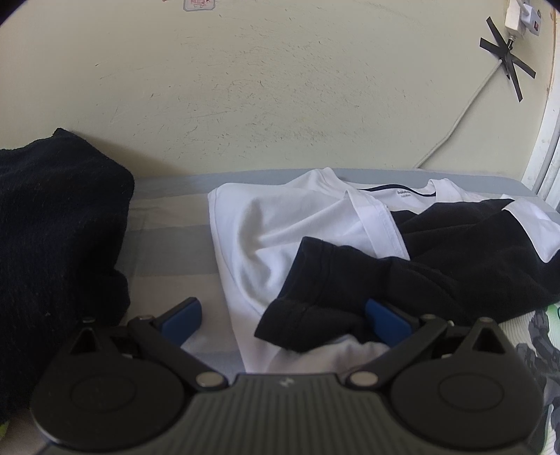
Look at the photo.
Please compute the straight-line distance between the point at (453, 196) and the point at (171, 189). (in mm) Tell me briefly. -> Between the point at (453, 196) and the point at (171, 189), the distance is 333 mm.
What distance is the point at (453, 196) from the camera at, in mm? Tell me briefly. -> Relative to the camera, the point at (453, 196) sits at a depth of 271 mm.
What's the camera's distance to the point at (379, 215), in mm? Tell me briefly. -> The point at (379, 215) lies at roughly 164 mm from the camera.
